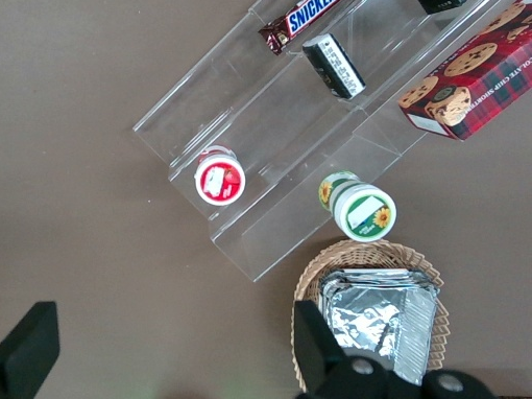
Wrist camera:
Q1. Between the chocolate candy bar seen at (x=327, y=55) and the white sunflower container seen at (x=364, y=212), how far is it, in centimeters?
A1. Approximately 15.5 cm.

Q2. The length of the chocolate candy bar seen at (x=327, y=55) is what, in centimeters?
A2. Around 7.1 cm, longest side.

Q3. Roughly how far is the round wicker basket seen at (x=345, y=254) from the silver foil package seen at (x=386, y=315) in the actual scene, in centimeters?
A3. The distance is about 9.6 cm.

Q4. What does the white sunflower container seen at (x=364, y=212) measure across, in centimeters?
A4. 4.7 cm

